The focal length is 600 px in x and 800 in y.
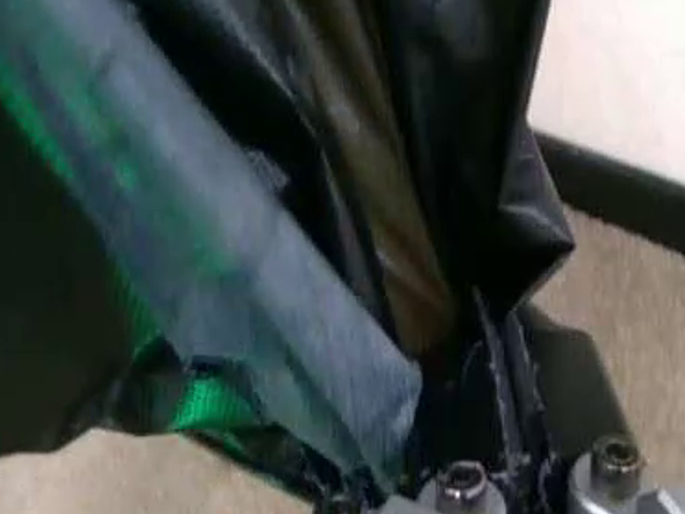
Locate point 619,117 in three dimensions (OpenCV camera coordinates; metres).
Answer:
(0.231, -0.088, 0.480)

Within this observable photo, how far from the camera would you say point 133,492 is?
1.497 ft

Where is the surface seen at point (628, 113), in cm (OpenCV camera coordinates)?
(23.6, -8.9, 47.3)

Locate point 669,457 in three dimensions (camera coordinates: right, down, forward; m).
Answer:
(0.240, 0.110, 0.406)

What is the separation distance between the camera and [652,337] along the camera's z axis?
0.47m

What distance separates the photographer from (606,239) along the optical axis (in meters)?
0.52

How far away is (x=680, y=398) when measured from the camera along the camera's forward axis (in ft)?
1.41

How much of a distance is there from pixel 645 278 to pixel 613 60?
5.73 inches

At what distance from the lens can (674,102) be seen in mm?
445

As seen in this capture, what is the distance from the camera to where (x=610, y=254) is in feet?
1.69

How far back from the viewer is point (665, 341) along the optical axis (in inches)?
18.15

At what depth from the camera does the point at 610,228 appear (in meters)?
0.53

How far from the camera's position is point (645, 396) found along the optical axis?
1.438 feet
